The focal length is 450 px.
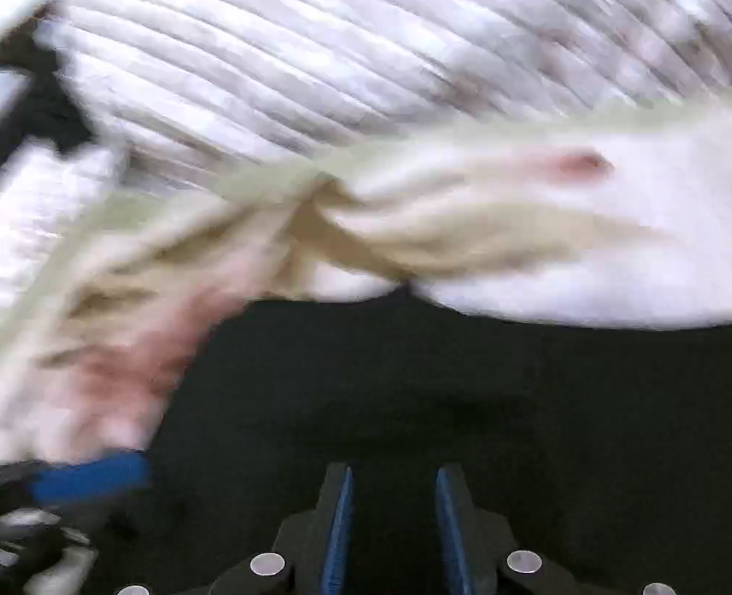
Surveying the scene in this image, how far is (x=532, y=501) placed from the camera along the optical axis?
0.116 meters

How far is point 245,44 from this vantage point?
0.431 meters

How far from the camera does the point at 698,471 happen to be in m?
0.096

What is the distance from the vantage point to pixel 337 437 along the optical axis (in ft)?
0.522

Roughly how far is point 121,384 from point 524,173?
0.328 metres

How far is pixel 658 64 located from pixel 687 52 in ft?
0.103

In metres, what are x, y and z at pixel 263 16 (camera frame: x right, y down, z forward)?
(-0.113, -0.310, 0.410)

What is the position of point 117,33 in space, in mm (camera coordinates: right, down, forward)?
(-345, -382, 474)

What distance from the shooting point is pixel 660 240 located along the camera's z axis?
7.04 inches

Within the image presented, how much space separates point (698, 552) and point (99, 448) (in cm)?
32.1

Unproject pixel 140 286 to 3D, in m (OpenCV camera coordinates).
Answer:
(-0.208, -0.016, 0.377)

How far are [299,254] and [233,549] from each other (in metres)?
0.220

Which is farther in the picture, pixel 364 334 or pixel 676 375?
pixel 364 334

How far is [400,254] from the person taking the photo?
0.259m

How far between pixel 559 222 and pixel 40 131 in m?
0.688

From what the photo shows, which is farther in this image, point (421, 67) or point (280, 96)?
point (280, 96)

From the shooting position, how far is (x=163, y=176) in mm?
574

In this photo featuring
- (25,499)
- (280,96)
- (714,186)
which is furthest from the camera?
(280,96)

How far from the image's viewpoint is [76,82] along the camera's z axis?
0.513 m

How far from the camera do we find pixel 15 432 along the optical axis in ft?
0.932

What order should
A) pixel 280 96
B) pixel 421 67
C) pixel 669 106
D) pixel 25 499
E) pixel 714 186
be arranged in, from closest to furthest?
pixel 25 499, pixel 714 186, pixel 669 106, pixel 421 67, pixel 280 96

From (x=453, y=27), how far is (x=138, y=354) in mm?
382

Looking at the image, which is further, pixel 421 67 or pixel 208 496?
pixel 421 67
